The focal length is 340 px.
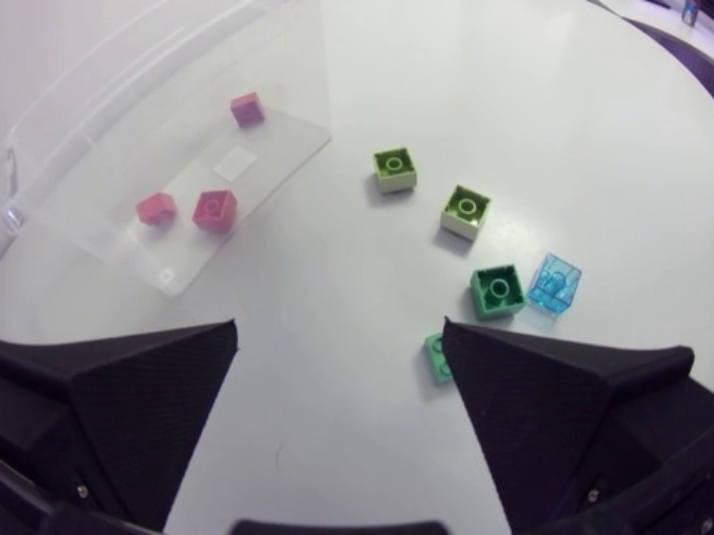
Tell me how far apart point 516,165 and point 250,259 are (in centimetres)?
25.9

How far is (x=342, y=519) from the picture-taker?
18.1 cm

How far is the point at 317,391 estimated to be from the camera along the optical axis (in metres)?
0.223

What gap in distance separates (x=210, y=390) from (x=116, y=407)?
3.8 centimetres

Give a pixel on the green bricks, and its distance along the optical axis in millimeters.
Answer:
(466, 211), 246 millimeters

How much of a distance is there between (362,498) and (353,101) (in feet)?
1.246

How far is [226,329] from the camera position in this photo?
96 millimetres

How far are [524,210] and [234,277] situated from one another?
0.255 m

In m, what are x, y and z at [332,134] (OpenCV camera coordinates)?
(-0.025, -0.138, 0.330)

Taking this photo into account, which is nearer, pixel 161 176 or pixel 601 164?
pixel 161 176

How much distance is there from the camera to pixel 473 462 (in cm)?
18.8

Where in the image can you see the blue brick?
(557,283)

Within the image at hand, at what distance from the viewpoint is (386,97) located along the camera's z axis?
1.140 feet

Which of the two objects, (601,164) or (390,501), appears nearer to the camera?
(390,501)

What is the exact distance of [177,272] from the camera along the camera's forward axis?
250 millimetres

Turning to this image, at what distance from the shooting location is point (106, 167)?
14.2cm

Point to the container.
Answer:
(100, 103)

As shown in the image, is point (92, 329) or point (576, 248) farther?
point (92, 329)

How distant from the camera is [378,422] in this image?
209 mm

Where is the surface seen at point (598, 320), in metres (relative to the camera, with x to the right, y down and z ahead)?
(0.191, 0.045, 0.214)
